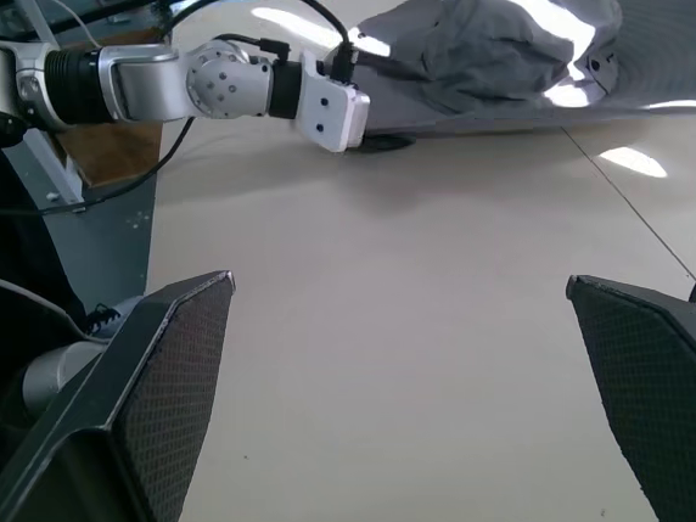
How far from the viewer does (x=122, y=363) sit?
6.3cm

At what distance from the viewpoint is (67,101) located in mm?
356

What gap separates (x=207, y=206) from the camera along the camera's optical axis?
0.407 m

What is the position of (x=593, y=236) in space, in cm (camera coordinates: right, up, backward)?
(18.4, 1.8, -36.4)

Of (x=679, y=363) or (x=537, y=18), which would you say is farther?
(x=537, y=18)

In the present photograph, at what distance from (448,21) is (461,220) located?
0.173 metres

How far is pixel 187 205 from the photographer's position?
41.1cm

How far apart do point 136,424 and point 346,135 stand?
0.324 metres

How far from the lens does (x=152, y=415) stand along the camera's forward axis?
6.4cm

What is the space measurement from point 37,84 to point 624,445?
0.419 meters

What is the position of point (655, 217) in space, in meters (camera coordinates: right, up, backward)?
(0.236, 0.034, -0.373)

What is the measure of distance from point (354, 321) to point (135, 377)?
10.33 inches

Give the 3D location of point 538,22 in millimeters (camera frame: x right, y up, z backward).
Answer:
(152, 191, -384)

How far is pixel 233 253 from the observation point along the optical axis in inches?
14.55

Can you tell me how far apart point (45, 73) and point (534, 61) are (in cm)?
38.5

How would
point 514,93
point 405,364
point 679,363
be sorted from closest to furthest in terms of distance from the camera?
point 679,363
point 405,364
point 514,93

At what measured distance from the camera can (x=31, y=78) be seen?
0.346 m

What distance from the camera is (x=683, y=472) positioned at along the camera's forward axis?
7.0 cm

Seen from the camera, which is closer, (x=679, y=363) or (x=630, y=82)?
(x=679, y=363)

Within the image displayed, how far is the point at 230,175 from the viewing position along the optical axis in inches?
16.84

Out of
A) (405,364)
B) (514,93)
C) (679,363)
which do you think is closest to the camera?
(679,363)

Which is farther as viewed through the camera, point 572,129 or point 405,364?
point 572,129

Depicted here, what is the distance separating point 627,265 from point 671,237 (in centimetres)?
4.8
